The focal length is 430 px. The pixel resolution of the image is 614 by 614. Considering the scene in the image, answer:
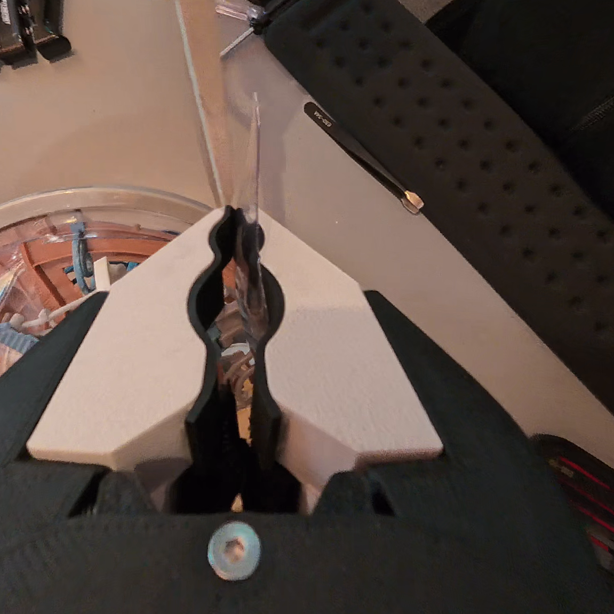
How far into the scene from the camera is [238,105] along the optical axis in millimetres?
325

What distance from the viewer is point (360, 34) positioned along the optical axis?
0.32m

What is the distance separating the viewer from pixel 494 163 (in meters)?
0.32

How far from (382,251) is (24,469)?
29.7cm

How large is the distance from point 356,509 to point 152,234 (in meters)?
0.13

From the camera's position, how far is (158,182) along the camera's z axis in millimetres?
315

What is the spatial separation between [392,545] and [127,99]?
36.3cm

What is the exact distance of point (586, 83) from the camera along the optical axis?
280mm

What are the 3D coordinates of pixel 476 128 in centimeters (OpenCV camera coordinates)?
(11.9, -13.3, 32.3)

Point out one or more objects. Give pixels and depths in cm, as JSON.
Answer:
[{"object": "scissors", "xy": [198, 51], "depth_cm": 14.4}, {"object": "grey table", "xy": [87, 101], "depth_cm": 31.1}, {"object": "black dotted mat", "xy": [503, 184], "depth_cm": 32.3}]

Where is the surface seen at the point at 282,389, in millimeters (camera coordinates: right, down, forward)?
(-5, 13, 75)

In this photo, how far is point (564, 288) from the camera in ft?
1.06

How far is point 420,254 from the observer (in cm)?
33.5

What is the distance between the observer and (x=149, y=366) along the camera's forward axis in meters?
0.07
